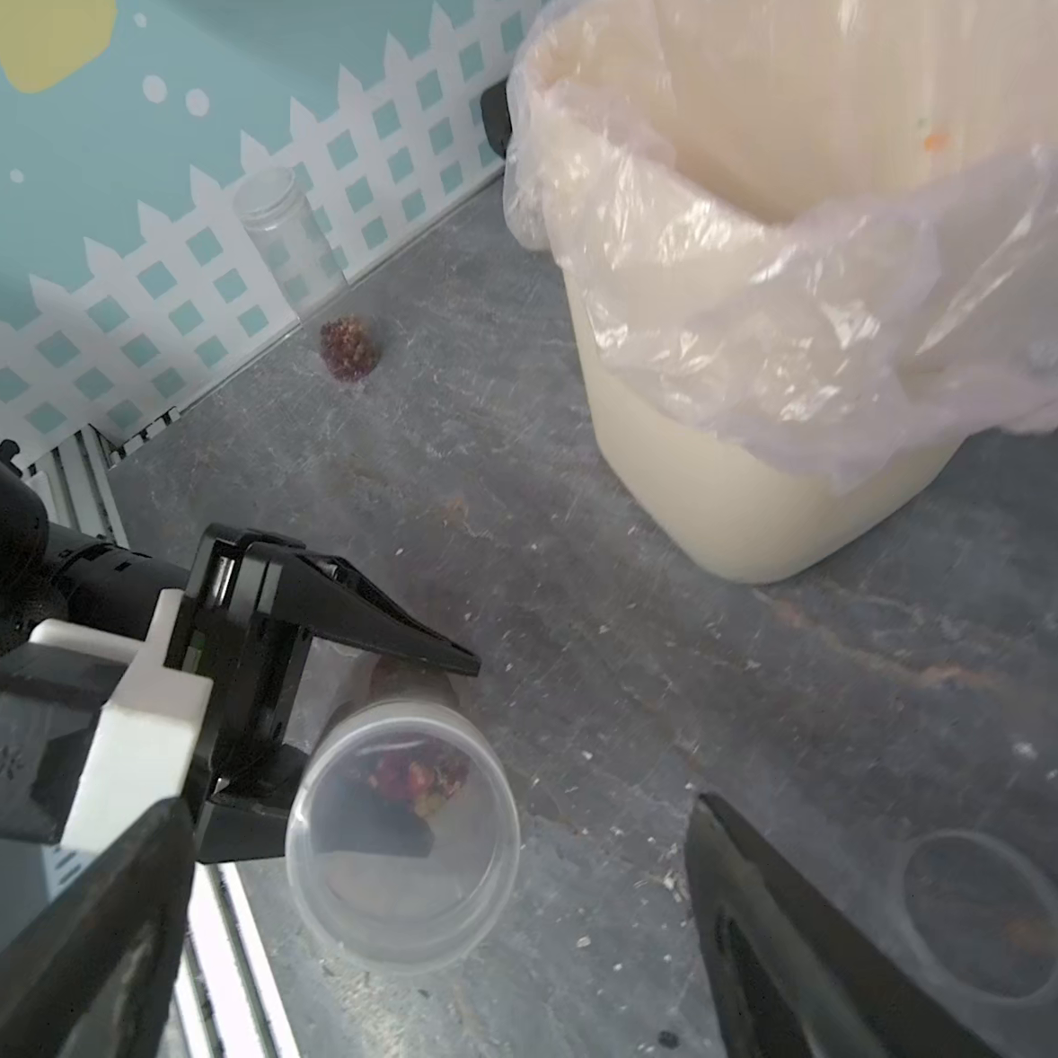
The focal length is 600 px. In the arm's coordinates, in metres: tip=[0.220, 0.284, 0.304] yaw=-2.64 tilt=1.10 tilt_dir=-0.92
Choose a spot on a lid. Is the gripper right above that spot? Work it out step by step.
Lid: at (404, 827)
Spot straight below the gripper: (508, 881)
Error right in the picture ≈ -0.022 m
Error up in the picture ≈ 0.010 m
Picture right, in the arm's axes = (cos(yaw), sin(yaw)) = (cos(-2.64), sin(-2.64)) = (-0.877, -0.481)
Picture up, in the arm's axes = (-sin(yaw), cos(yaw)) = (0.481, -0.877)
Move = error right × picture right + error up × picture up = -0.022 × (-0.877, -0.481) + 0.010 × (0.481, -0.877) = (0.024, 0.002) m
New position = tip + move = (0.220, 0.284) + (0.024, 0.002) = (0.244, 0.286) m
Distance to move = √(0.024² + 0.002²) = 0.024 m
Lined up (within 0.02 m)? 0.024 ≥ 0.02, so no
